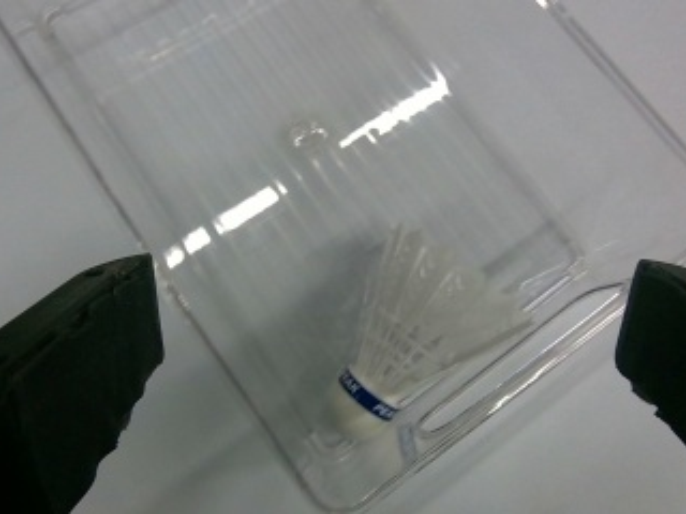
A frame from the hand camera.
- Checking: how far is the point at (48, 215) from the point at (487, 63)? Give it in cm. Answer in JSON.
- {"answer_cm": 22}
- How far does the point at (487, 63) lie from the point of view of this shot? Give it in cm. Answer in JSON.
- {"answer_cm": 24}
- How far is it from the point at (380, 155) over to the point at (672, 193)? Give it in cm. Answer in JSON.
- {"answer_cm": 15}
